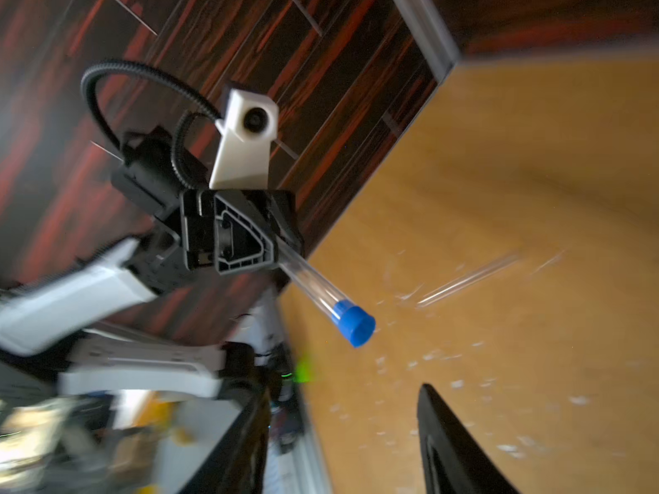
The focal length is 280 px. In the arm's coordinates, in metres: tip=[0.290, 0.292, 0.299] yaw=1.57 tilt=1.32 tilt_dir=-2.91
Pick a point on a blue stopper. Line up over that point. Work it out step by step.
Blue stopper: at (355, 324)
Where the gripper would land: (552, 484)
Error right in the picture ≈ -0.009 m
Error up in the picture ≈ 0.040 m
Picture right, in the arm's axes = (cos(yaw), sin(yaw)) = (cos(1.57), sin(1.57)) = (0.001, 1.000)
Picture up, in the arm's axes = (-sin(yaw), cos(yaw)) = (-1.000, 0.001)
Move = error right * picture right + error up * picture up = -0.009 * (0.001, 1.000) + 0.040 * (-1.000, 0.001) = (-0.040, -0.009) m
Target = tip + move = (0.290, 0.292) + (-0.040, -0.009) = (0.250, 0.283) m
Length of the move = sqrt((-0.040)^2 + (-0.009)^2) = 0.041 m
Already lined up (within 0.02 m)? 0.041 >= 0.02, so no
